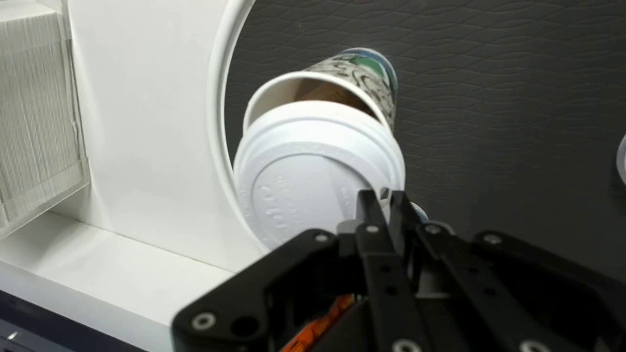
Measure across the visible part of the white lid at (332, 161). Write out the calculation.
Actual size ≈ 8.2 cm
Opposite edges: (235, 188), (397, 144)
Size in the image = √((397 - 235)² + (188 - 144)²) = 168 px
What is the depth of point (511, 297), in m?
0.087
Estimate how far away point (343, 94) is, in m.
0.194
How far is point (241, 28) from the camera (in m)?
0.300
